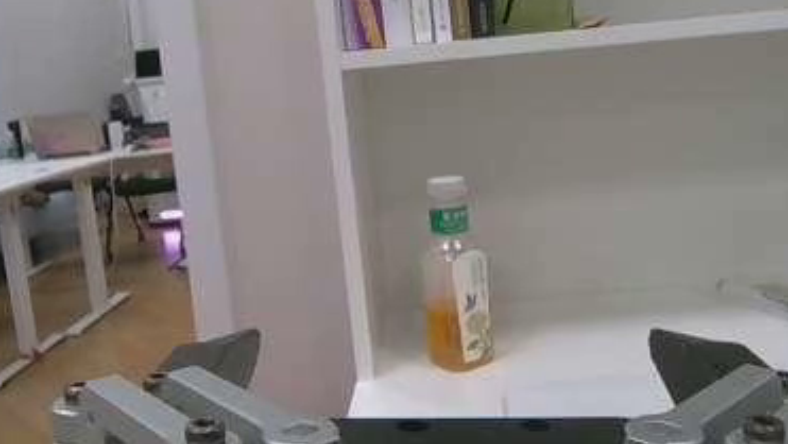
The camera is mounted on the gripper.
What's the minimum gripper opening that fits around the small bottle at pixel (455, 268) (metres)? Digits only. 0.067
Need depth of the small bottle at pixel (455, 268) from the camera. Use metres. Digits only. 0.866
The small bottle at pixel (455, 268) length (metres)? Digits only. 0.206
